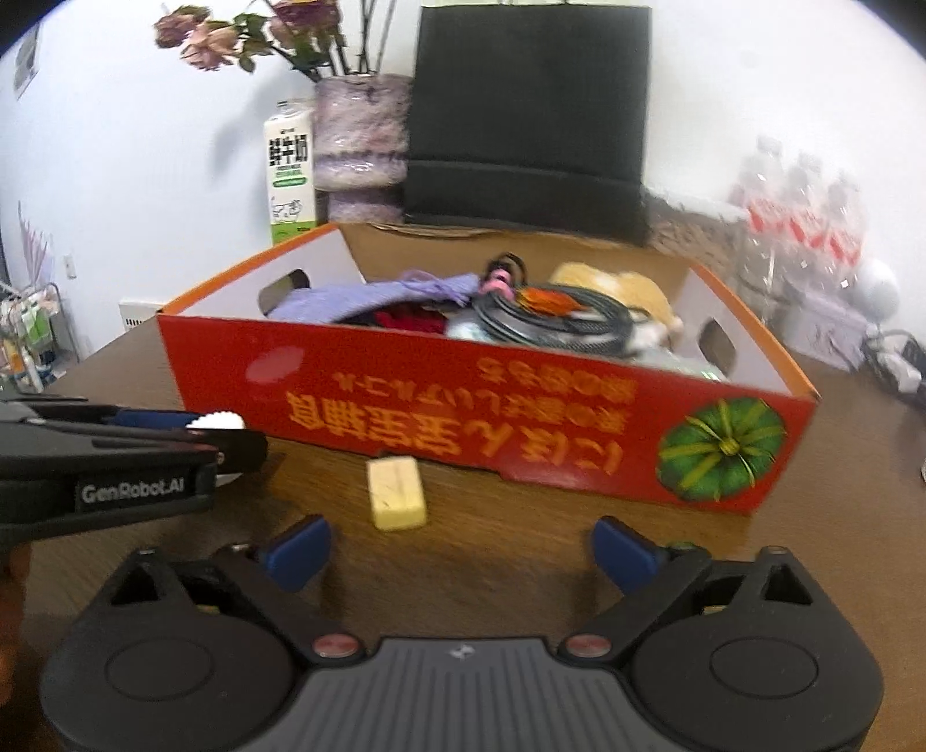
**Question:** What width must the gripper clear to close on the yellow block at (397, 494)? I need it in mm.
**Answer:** 22 mm

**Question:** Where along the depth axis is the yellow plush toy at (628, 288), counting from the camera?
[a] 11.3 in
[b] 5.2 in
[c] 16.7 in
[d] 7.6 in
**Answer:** a

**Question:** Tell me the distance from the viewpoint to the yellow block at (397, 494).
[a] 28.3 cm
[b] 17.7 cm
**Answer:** b

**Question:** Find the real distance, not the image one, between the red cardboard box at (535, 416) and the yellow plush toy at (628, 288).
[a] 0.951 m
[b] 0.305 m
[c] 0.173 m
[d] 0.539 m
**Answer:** c

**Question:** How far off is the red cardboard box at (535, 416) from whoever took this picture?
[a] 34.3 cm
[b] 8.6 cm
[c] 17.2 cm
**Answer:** c

